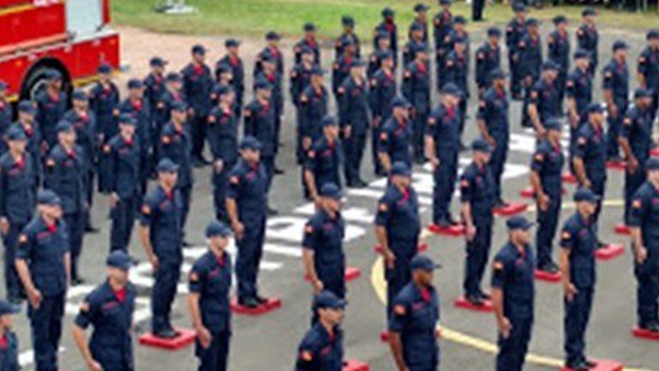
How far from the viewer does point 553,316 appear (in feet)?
66.1

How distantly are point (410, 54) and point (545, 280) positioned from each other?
25.6 feet

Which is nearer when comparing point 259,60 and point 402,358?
point 402,358

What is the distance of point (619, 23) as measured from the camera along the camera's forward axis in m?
39.3

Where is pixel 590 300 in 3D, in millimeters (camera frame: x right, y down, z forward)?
(2475, 1097, 18241)

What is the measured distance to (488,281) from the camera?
70.9 feet

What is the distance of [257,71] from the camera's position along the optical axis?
88.5 feet

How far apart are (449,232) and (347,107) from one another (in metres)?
3.26

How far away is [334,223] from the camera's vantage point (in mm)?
19011

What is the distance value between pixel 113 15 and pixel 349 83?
14.9 m

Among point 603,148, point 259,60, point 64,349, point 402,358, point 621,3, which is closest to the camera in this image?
point 402,358

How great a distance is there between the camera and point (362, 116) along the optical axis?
26020 millimetres

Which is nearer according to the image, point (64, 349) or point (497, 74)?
point (64, 349)

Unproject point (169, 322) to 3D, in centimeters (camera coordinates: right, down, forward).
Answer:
(-161, 138, 1947)

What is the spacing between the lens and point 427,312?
51.4 ft

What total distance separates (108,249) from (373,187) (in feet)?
15.0

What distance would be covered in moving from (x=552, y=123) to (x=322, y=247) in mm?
3637

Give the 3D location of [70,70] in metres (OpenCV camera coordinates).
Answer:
(-4.07, -1.82, 30.44)

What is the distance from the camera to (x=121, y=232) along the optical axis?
21.9m

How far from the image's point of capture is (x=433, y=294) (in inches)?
624

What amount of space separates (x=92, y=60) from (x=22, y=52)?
175cm

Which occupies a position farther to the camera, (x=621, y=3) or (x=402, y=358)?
(x=621, y=3)

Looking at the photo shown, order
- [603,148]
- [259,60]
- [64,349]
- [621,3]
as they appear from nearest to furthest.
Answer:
[64,349], [603,148], [259,60], [621,3]
